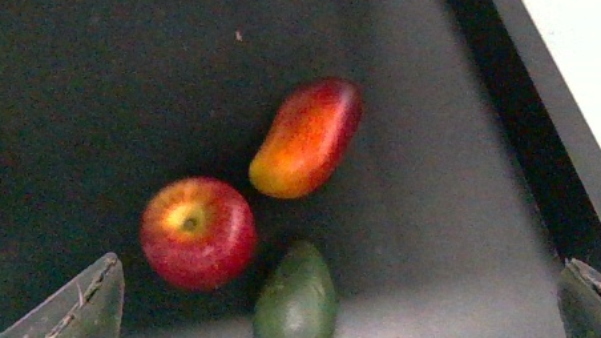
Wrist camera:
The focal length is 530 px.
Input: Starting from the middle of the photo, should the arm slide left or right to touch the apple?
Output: left
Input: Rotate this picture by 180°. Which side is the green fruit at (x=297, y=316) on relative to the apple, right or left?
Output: left
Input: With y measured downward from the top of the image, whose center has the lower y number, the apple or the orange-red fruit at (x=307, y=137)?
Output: the orange-red fruit
